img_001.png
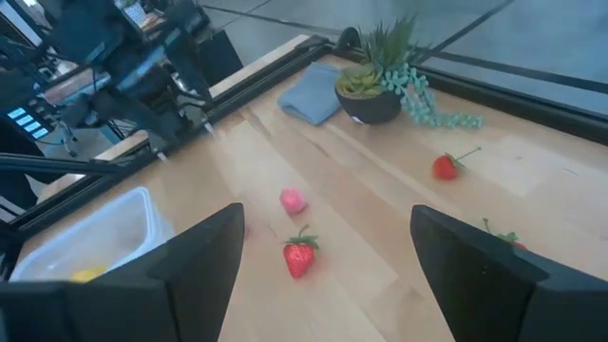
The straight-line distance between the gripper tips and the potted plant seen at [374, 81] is 0.343m.
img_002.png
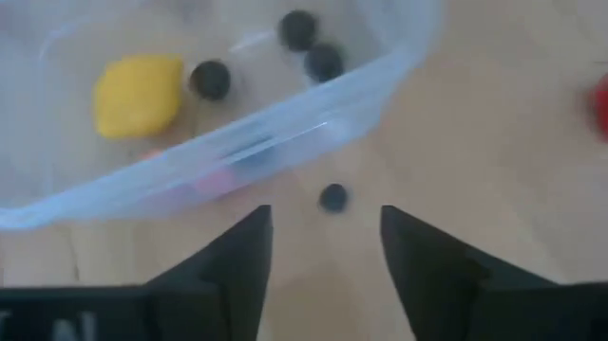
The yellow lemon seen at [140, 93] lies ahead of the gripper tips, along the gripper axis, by 0.096m.
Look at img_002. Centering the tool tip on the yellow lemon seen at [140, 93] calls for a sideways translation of 0.112m to the left.
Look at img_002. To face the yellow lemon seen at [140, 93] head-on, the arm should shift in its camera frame up.
